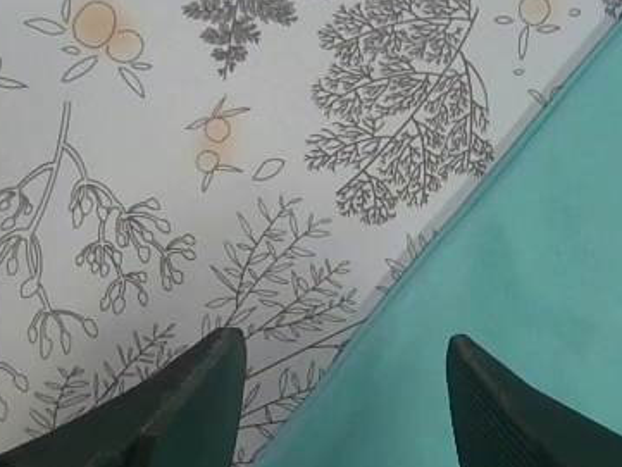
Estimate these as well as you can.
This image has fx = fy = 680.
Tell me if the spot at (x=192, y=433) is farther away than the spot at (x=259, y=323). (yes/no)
No.
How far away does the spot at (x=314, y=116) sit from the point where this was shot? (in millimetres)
188 mm.
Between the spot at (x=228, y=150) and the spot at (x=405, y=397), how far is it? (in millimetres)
84 mm.
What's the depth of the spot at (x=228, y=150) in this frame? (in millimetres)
187 mm.
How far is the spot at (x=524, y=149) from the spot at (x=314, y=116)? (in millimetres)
60 mm.
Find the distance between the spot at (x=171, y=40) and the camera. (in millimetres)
188 mm.
